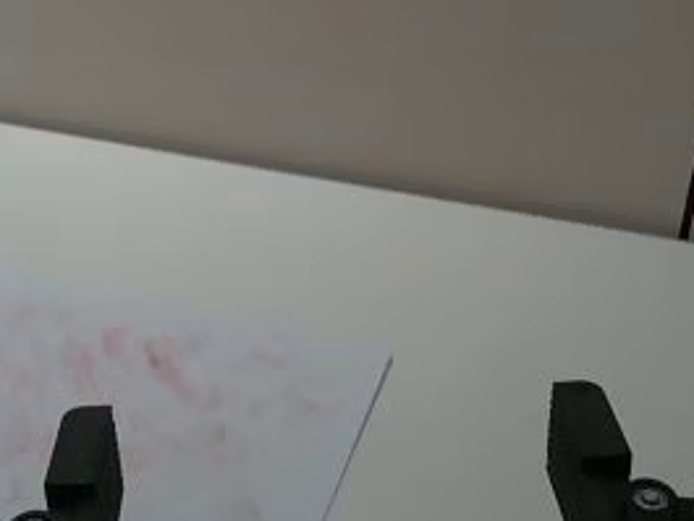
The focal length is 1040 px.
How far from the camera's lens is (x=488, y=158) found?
0.52 meters

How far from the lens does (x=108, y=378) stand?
0.40m

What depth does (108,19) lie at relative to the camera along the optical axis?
53.5cm

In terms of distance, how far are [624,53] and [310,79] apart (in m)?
0.15

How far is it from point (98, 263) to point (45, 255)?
0.03 metres

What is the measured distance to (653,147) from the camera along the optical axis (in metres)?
0.49

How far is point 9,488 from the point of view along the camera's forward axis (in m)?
0.35

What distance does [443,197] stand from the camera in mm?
539

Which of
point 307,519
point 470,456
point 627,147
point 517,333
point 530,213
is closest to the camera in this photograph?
point 307,519

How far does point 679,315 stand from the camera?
0.46 metres

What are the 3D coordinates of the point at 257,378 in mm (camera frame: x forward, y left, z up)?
(409, 35, -45)

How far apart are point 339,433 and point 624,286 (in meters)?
0.16

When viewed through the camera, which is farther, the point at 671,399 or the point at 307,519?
the point at 671,399

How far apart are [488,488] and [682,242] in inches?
8.13

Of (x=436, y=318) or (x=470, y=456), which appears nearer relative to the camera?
(x=470, y=456)

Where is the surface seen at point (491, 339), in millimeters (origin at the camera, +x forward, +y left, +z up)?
(438, -60, -32)

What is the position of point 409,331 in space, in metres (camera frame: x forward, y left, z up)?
(0.439, -0.026, -0.029)

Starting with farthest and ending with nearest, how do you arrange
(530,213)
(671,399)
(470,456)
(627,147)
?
(530,213), (627,147), (671,399), (470,456)

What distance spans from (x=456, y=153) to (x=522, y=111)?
4.1 centimetres

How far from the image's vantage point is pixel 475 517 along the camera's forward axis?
0.36 metres

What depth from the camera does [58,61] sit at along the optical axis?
55.8cm

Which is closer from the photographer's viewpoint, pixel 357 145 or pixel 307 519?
pixel 307 519

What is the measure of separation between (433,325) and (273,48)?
0.565 ft
